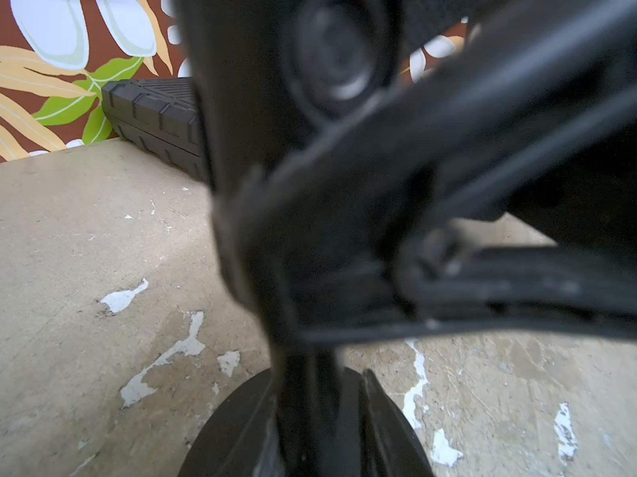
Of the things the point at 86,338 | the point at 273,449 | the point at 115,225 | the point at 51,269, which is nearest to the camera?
the point at 273,449

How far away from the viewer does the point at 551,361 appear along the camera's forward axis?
18.2 cm

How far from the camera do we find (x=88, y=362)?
0.535 feet

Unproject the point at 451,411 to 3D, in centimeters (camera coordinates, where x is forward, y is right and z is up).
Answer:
(15.4, 7.7, -9.4)

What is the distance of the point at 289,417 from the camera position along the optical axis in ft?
0.237

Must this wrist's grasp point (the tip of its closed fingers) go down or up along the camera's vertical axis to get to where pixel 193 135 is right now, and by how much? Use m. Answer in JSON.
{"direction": "up", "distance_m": 0.159}

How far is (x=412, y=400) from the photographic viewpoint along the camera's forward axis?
0.515 ft

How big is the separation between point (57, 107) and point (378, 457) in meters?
0.585

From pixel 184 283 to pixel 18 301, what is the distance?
0.344 feet

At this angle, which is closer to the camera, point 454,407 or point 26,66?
point 454,407

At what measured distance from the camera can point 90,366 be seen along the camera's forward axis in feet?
0.530

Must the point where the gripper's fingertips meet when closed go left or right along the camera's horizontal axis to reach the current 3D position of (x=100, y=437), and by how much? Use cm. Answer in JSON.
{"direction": "left", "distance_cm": 10.9}

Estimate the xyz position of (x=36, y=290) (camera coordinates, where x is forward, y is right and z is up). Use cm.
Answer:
(20.0, -20.3, -3.5)

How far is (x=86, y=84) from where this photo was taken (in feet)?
1.420

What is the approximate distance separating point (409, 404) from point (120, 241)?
0.871 feet

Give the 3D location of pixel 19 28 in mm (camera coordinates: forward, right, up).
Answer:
(359, -390, 257)

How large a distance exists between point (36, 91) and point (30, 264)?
1.059 feet

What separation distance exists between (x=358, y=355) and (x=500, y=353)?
4.01 inches

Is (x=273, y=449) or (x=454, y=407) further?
(x=454, y=407)

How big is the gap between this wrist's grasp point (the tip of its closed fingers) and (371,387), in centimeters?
1.9

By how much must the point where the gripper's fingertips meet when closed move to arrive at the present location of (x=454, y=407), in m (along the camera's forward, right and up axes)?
(0.059, 0.077, -0.044)

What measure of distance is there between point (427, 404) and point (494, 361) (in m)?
0.062

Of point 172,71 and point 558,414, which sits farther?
point 172,71

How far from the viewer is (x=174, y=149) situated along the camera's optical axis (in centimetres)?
34.1

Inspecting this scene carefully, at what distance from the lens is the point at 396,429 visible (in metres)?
0.068

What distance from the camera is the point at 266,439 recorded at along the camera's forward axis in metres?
0.066

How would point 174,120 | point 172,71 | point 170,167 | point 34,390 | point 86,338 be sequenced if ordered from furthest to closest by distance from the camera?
point 172,71 > point 170,167 > point 174,120 > point 86,338 > point 34,390
